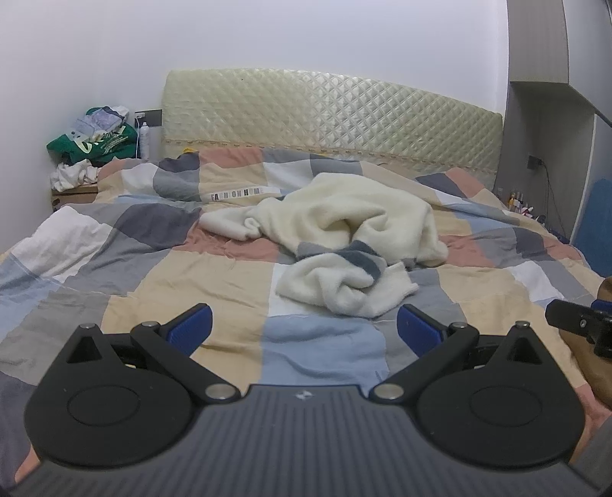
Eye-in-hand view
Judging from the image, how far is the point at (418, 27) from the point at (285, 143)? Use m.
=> 0.989m
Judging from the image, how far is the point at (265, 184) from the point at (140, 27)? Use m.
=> 1.203m
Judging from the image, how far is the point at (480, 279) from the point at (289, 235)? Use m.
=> 0.440m
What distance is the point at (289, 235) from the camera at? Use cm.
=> It's 62.1cm away.
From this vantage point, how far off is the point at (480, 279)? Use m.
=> That's 0.551m.
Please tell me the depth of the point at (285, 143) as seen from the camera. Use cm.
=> The camera is 124.7cm from the point at (285, 143).
